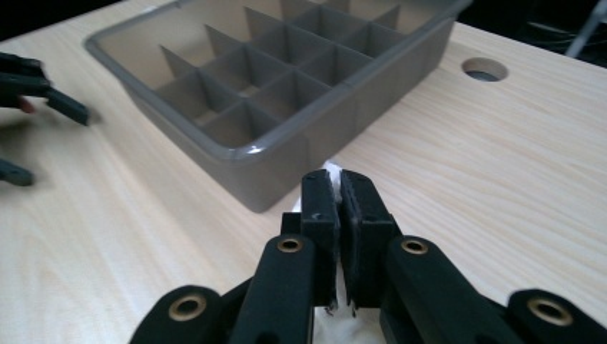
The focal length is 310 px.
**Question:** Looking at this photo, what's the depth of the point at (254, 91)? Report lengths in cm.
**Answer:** 35.2 cm

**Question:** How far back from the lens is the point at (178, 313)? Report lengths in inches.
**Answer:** 2.2 in

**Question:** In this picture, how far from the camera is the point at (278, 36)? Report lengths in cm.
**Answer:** 35.2 cm

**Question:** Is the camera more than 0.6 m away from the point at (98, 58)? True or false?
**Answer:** false

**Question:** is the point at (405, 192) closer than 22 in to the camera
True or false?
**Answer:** true

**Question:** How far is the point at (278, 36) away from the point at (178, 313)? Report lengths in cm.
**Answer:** 34.6 cm

